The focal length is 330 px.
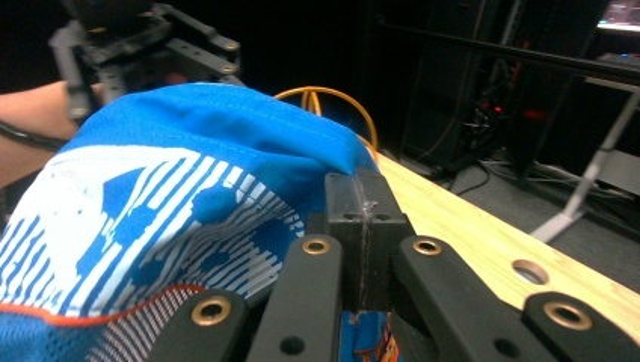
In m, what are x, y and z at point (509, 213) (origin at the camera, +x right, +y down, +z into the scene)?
(0.957, 0.158, 1.632)

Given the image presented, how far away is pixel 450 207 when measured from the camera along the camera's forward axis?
617 mm

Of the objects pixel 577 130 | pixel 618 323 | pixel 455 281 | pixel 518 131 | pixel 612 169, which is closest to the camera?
pixel 455 281

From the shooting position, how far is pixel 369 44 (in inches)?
61.29

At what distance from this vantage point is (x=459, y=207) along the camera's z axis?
61.8 cm

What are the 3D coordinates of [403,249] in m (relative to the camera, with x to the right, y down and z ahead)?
(0.019, 0.015, 0.072)

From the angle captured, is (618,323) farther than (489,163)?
No

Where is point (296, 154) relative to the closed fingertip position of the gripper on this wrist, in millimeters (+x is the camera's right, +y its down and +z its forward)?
(-17, -18, 4)

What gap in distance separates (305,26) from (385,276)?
1.451 m

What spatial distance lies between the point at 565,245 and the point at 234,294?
1.785 metres

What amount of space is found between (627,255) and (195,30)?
188.4cm

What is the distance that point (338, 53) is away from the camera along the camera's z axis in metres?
1.552

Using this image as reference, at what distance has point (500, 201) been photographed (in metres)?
1.714

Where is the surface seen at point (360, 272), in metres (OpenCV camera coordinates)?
(0.011, 0.023, 0.084)

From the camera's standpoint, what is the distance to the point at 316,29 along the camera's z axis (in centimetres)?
140.8

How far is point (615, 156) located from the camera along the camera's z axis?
137.8 cm

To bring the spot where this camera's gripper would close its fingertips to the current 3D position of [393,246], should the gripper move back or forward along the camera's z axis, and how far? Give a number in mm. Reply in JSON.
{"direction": "back", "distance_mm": 31}

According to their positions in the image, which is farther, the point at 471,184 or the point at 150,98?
the point at 471,184

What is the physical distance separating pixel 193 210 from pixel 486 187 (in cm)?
197.7

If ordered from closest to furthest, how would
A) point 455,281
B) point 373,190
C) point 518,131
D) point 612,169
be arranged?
1. point 455,281
2. point 373,190
3. point 612,169
4. point 518,131

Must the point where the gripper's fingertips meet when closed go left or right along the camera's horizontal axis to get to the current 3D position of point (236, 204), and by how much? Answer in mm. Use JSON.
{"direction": "left", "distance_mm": 33}

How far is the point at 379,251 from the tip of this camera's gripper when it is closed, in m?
0.032

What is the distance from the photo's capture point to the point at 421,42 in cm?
141.8

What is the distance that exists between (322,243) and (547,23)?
7.172 ft

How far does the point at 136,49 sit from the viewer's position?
196 millimetres

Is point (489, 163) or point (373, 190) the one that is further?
point (489, 163)

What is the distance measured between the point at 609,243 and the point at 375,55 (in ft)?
4.496
